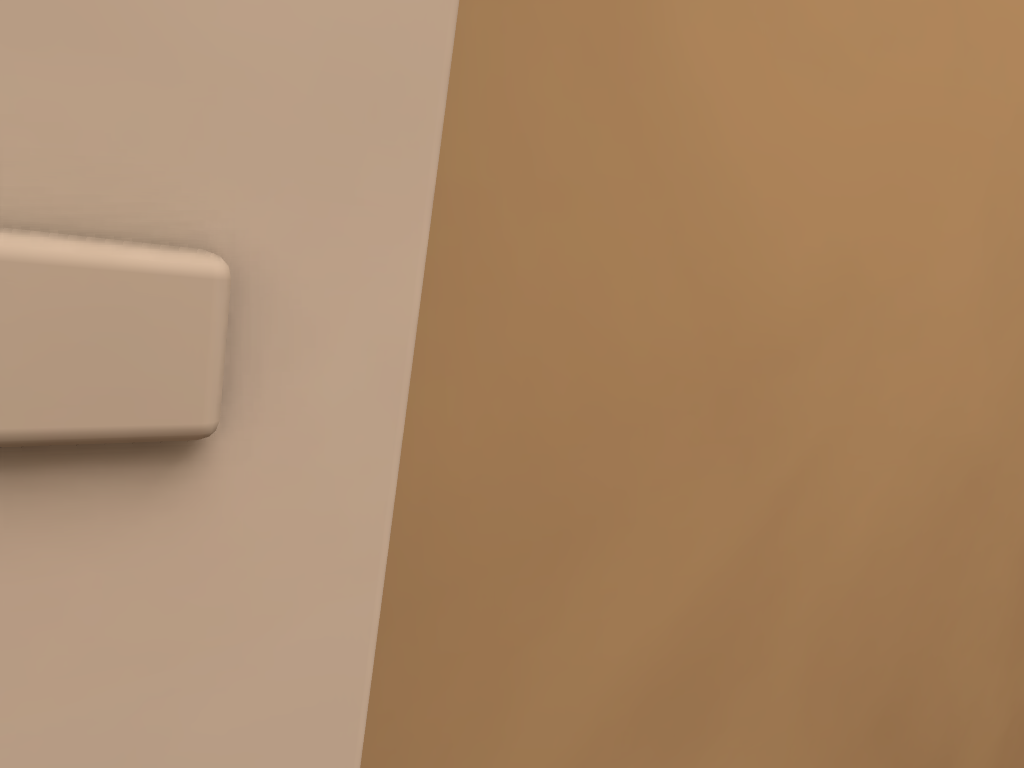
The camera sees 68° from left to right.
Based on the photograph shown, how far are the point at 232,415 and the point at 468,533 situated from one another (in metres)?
0.167

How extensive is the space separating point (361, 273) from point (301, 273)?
0.015 metres

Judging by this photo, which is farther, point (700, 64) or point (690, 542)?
point (690, 542)

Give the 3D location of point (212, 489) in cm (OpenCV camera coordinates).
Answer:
(-6.8, 2.4, 17.2)

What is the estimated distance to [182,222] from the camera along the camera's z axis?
0.508 feet

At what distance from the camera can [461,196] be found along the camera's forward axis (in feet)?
0.919

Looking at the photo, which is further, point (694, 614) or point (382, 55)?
point (694, 614)

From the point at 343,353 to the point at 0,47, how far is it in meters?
0.087

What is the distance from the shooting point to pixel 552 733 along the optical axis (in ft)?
1.269

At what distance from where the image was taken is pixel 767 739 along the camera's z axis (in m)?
0.524

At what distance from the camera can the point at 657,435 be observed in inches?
14.86

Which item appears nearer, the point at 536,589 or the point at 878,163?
the point at 536,589

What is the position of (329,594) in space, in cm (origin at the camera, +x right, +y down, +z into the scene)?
(-4.7, 5.5, 19.7)

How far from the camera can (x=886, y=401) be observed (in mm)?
504

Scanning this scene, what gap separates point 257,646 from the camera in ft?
0.619

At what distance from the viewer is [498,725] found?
362 mm

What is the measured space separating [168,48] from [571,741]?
1.211ft

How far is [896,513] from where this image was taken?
55.4 cm

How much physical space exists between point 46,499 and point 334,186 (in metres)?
0.088

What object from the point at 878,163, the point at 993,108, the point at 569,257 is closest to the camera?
the point at 569,257

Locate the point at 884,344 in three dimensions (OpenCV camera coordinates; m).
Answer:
(0.238, -0.025, 0.485)

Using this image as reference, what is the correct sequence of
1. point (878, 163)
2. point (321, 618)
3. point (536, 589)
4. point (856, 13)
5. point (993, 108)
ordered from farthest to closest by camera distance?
point (993, 108), point (878, 163), point (856, 13), point (536, 589), point (321, 618)

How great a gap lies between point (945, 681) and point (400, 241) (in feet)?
2.413
